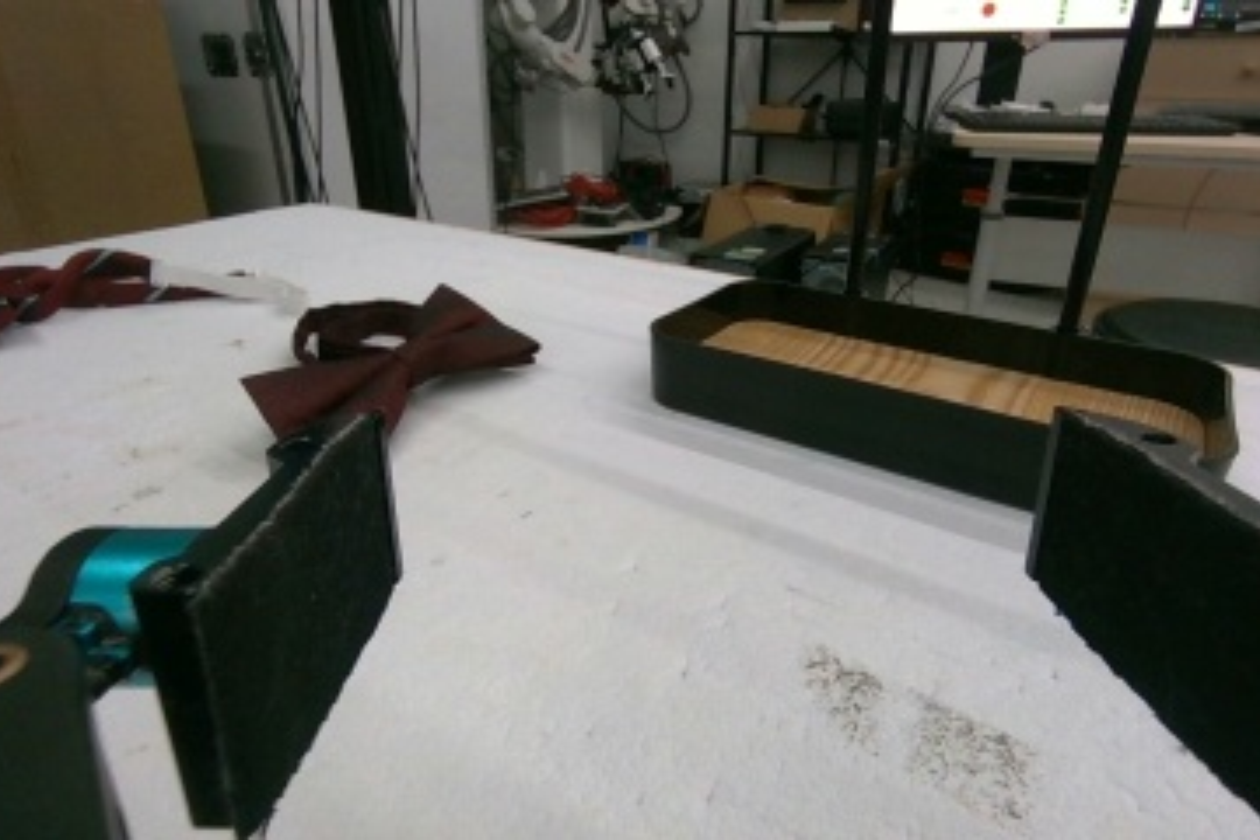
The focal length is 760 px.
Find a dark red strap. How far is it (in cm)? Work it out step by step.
Location: (358, 376)
Edges: (247, 385), (533, 339)
Apparent span = sqrt((533 - 247)**2 + (385 - 339)**2) = 290 px
True span ~ 11.7 cm
Depth = focal length * true span / apparent span = 760 * 11.7 / 290 = 30.7 cm
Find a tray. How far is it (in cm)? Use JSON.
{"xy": [820, 393], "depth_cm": 26.7}
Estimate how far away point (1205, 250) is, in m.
1.60
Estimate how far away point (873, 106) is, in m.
0.32
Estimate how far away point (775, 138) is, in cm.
306.7
